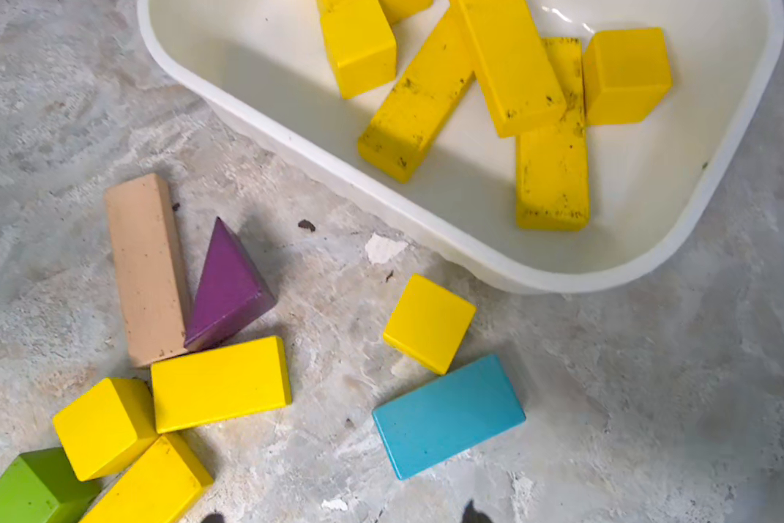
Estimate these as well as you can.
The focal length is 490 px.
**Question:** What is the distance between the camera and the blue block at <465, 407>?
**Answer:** 21.2 cm

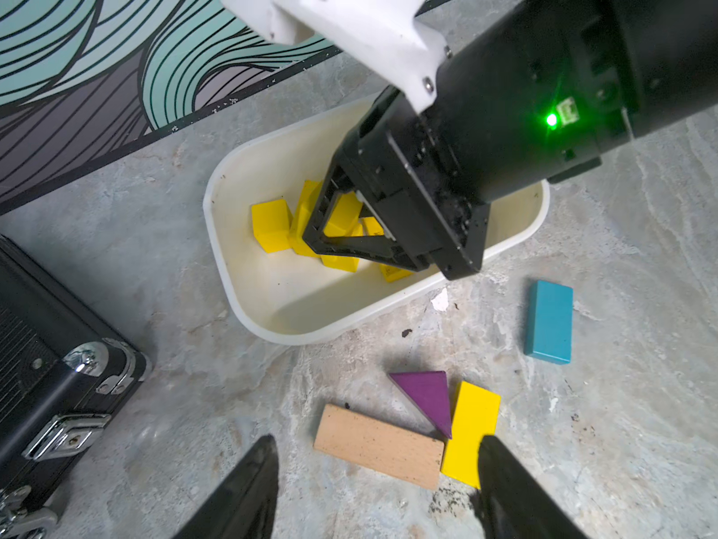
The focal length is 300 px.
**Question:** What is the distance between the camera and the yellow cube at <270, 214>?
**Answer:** 25.8 cm

